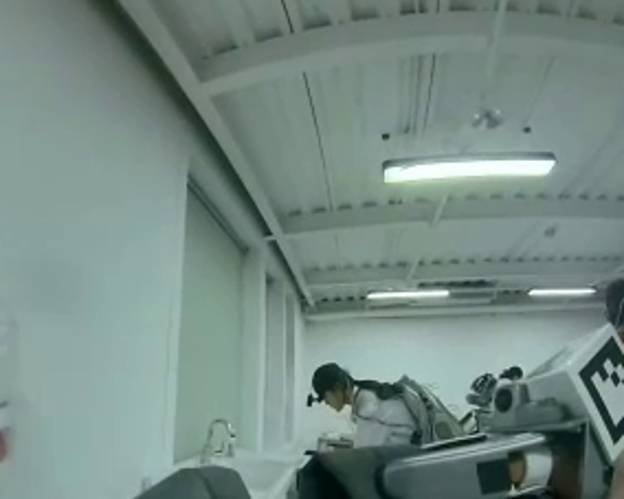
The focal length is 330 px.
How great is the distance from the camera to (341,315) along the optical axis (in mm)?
4960

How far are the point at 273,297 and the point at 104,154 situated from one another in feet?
10.16

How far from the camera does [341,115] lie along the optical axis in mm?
2284

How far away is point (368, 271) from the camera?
15.267 ft

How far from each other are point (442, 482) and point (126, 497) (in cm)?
120.6

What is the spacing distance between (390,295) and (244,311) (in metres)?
2.46

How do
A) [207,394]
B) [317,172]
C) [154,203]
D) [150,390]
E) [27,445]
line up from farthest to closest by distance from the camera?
[317,172] > [207,394] > [154,203] > [150,390] > [27,445]

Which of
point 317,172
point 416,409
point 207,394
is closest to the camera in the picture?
point 416,409

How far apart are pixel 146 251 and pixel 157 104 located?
0.81 metres

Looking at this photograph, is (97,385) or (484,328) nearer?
(97,385)

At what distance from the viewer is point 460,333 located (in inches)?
193.36

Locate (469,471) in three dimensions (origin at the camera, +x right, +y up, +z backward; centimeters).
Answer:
(9.1, -10.8, -15.4)

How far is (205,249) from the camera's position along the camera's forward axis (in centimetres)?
225.7

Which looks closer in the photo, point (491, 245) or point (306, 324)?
point (491, 245)

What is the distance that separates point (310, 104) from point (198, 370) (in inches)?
71.27

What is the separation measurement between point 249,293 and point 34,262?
96.98 inches

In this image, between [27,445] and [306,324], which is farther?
[306,324]

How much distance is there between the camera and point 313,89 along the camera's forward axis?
2050 millimetres

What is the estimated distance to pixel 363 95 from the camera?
213.6cm

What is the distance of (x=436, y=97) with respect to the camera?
2167 millimetres

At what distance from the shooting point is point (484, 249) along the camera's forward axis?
4.28 meters

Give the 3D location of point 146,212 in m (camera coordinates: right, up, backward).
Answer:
(-0.669, 0.183, -1.283)

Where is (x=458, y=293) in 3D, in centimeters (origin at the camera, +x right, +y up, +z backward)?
(210.0, -55.0, -490.0)
